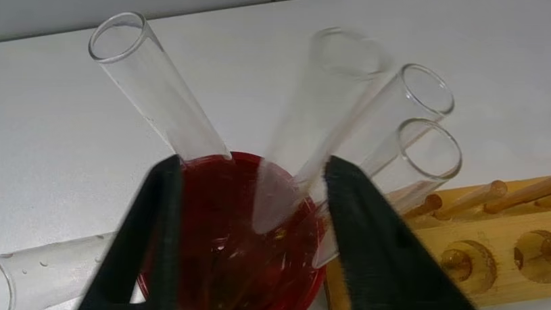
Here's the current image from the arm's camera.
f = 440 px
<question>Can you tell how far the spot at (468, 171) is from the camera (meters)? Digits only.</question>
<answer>0.295</answer>
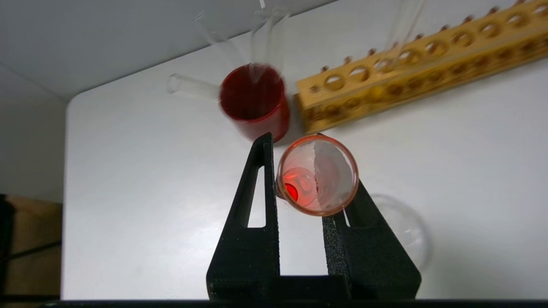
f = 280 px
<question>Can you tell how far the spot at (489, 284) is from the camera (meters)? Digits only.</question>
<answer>0.296</answer>
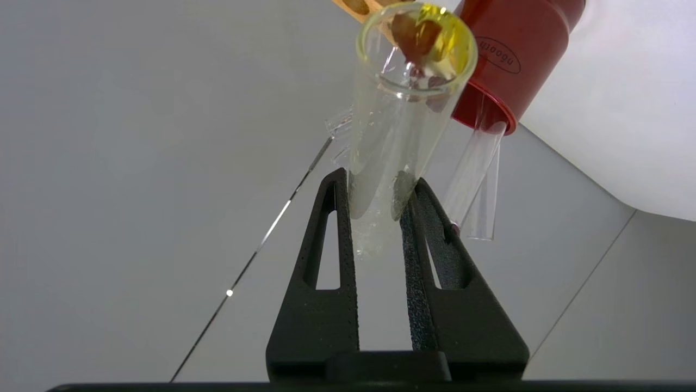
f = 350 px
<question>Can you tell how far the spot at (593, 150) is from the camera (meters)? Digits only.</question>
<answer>0.395</answer>
